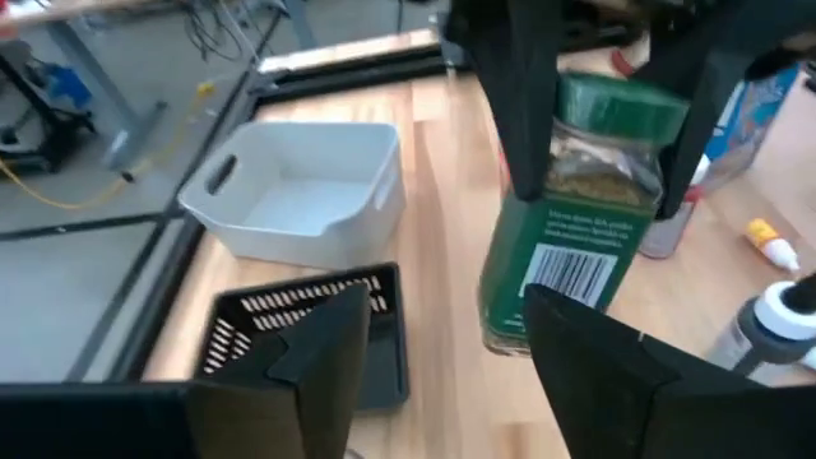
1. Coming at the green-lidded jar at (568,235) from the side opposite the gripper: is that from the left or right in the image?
right
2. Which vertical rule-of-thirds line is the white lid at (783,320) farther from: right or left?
left
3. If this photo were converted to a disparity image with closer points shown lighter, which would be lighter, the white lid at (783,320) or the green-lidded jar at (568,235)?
the green-lidded jar
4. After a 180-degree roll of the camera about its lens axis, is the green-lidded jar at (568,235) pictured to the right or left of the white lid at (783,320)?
right
